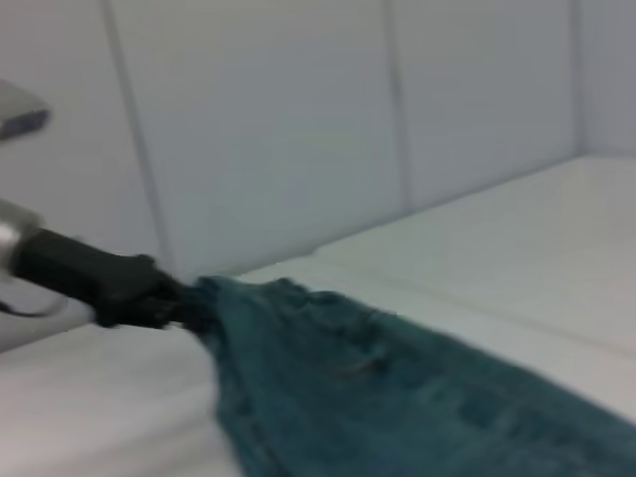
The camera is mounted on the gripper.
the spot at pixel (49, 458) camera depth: 20 in
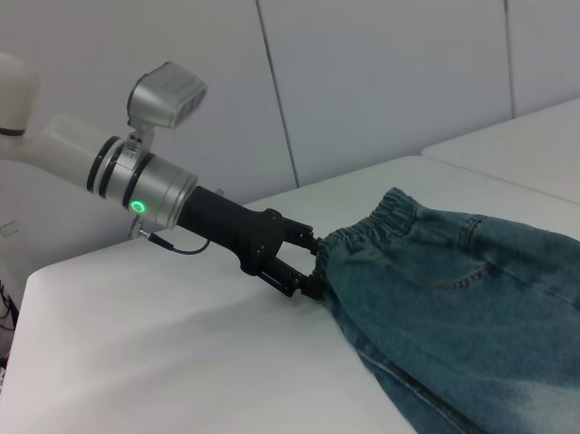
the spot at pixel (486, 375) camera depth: 15 in
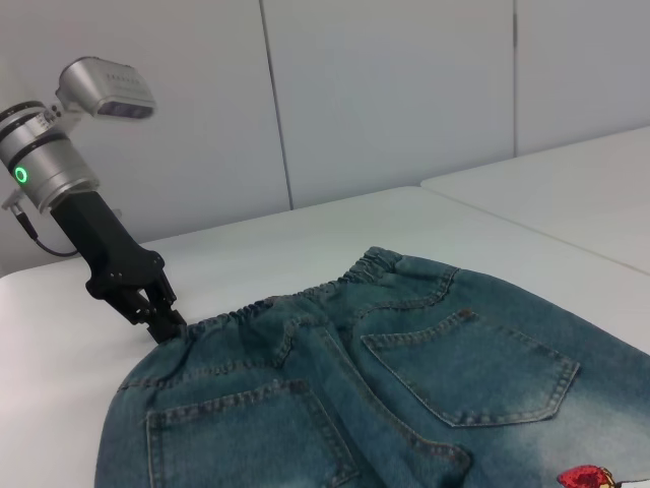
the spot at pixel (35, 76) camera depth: 29 in
